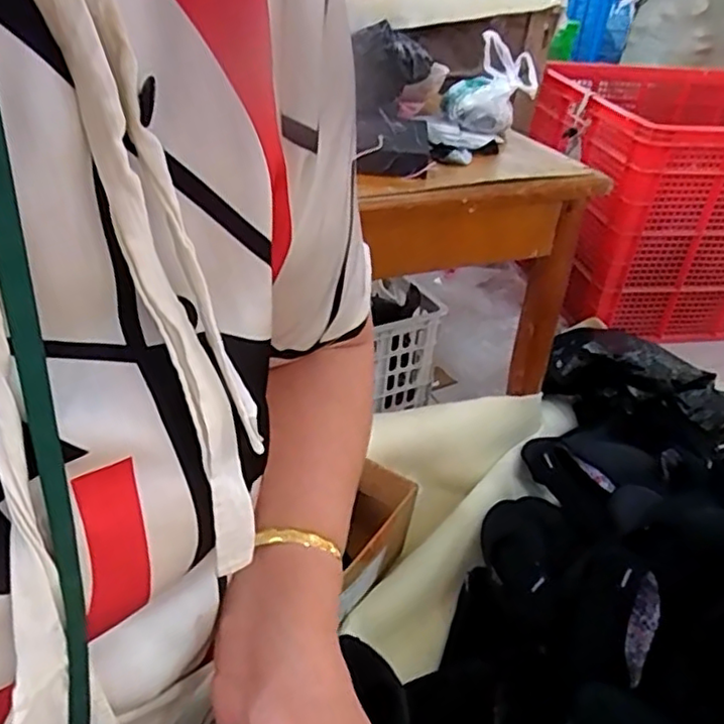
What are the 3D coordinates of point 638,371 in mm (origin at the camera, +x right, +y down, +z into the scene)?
(499, 17, 1174)

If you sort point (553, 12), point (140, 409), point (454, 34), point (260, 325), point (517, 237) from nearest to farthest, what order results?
point (140, 409), point (260, 325), point (517, 237), point (454, 34), point (553, 12)

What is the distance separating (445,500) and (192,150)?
940 mm

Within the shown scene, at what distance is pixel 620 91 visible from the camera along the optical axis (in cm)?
215.7

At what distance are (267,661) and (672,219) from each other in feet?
4.860

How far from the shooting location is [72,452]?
213 mm

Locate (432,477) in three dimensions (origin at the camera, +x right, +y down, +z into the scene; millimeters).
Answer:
(117, 193, 1087)

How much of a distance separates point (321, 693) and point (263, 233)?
7.87 inches

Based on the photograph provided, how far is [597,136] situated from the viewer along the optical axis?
1.529m

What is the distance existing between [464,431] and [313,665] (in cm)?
83.2

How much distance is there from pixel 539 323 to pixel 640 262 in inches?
27.08

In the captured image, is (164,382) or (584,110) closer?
(164,382)

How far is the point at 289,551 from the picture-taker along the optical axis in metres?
0.324

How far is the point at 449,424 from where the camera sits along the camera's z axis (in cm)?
110.2

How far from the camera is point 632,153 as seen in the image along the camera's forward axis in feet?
4.617

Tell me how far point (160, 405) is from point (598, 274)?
145.4 cm

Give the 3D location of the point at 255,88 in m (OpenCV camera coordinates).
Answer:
(-0.036, -0.092, 0.220)

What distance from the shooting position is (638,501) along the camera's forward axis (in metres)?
0.899

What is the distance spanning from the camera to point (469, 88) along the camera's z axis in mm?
990

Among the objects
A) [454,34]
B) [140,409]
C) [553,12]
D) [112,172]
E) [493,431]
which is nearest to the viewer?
[112,172]

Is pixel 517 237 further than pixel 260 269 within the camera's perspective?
Yes

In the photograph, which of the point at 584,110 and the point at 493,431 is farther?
the point at 584,110

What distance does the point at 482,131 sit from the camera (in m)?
0.966
